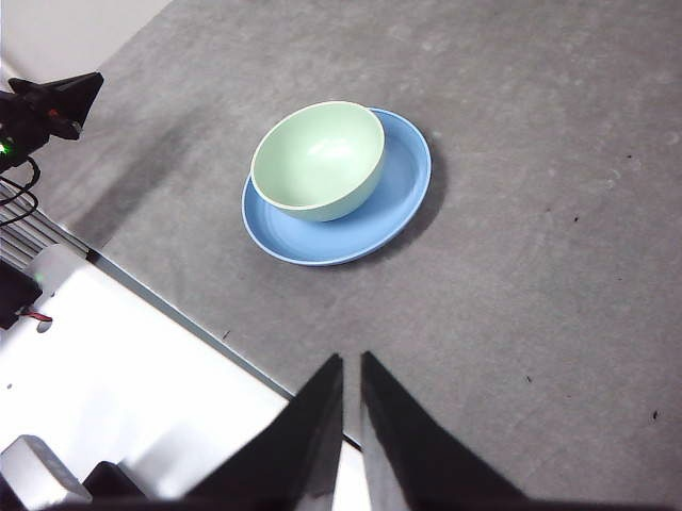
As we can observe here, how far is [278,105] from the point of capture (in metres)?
0.606

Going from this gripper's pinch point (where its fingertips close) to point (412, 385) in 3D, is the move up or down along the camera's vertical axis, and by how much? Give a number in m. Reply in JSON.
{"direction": "down", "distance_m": 0.074}

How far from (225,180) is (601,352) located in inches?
16.61

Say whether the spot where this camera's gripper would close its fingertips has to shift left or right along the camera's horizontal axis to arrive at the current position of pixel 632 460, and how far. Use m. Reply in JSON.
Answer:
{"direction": "right", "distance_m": 0.184}

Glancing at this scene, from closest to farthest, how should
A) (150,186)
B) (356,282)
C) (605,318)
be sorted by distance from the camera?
(605,318) → (356,282) → (150,186)

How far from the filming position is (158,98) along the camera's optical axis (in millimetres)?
687

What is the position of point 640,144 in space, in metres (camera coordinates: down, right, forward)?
(-0.099, 0.261, 0.432)

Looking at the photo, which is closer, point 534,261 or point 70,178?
point 534,261

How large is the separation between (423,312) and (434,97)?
0.262m

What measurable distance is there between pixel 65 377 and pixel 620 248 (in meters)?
0.520

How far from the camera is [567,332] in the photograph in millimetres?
366

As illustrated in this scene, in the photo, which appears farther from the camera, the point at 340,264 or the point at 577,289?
the point at 340,264

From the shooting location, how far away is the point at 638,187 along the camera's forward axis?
1.350 feet

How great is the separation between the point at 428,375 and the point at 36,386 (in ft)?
1.271

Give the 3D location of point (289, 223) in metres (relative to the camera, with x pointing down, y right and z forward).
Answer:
(-0.032, -0.062, 0.495)

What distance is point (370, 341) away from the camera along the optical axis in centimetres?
40.7

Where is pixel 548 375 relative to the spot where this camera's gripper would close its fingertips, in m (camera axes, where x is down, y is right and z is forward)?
(0.060, 0.145, 0.232)

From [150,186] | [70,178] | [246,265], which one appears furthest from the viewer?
[70,178]

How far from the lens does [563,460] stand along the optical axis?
0.325 meters

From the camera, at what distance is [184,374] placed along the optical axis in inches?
17.34

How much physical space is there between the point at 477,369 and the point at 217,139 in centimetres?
42.2

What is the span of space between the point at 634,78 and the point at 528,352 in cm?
30.5

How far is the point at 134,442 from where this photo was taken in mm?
419

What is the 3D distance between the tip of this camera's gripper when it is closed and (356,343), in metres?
0.291

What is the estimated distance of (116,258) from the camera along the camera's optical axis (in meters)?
0.544

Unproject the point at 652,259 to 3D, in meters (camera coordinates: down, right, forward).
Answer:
(0.004, 0.237, 0.377)

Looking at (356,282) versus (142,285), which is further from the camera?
(142,285)
